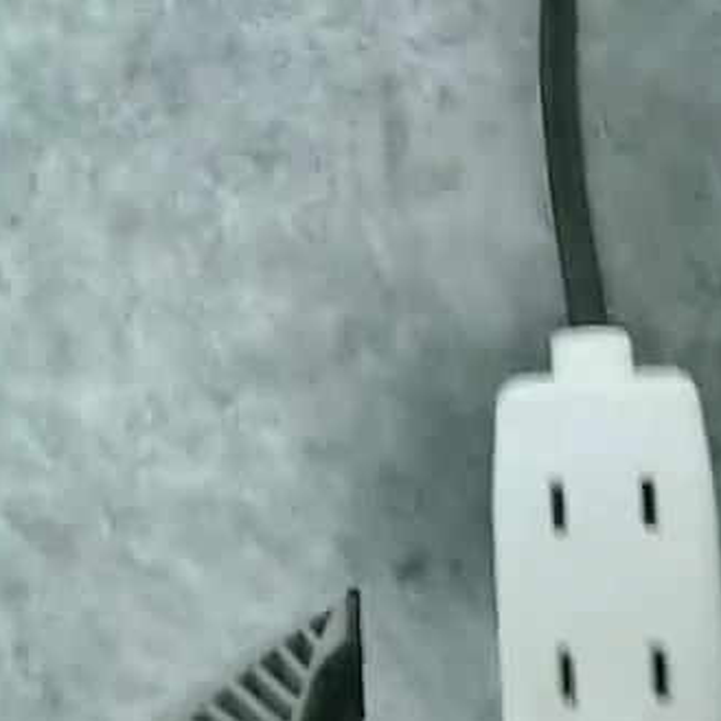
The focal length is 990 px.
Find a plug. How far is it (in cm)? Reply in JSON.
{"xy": [605, 520], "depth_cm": 13.1}
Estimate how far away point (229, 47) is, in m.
0.161
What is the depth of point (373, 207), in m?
0.157
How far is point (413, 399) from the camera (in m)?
0.156
